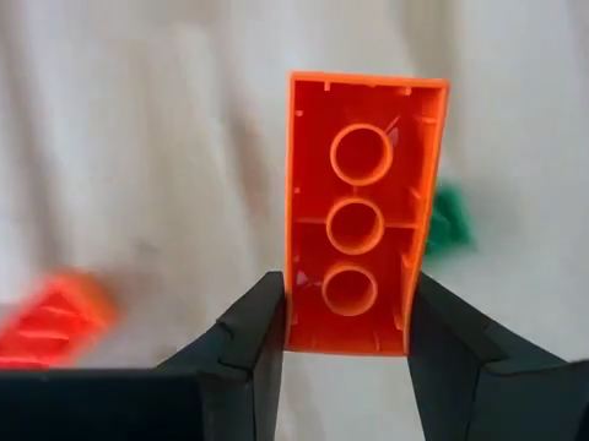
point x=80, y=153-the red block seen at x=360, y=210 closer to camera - The red block seen at x=360, y=210.
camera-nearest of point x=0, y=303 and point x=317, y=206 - Point x=317, y=206.
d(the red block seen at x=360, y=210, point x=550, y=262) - 0.160 m.
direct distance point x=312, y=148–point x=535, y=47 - 0.177 m.
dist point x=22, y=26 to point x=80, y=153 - 0.070 m.
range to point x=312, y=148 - 0.088 m.
